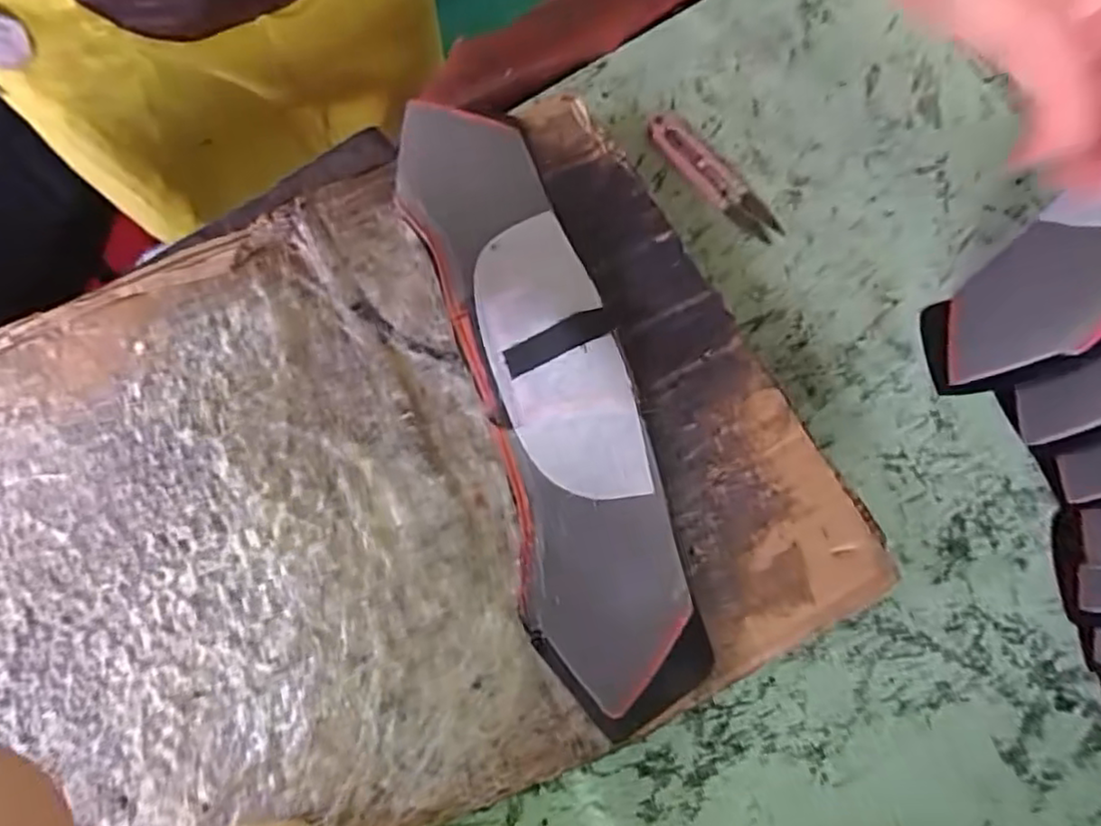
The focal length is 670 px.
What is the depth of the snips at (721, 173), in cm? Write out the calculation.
Endpoints: (649, 119), (771, 241)
Physical size ≈ 10.1 cm
Size in the image = √((771 - 649)² + (241 - 119)²) = 173 px
Distance from the camera = focal length · physical size / size in the image = 670 · 10.1 / 173 = 39.1 cm
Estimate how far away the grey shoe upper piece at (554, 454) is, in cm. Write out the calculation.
Endpoints: (442, 105), (630, 735)
Physical size ≈ 30.9 cm
Size in the image = √((630 - 442)² + (735 - 105)²) = 657 px
Distance from the camera = focal length · physical size / size in the image = 670 · 30.9 / 657 = 31.5 cm
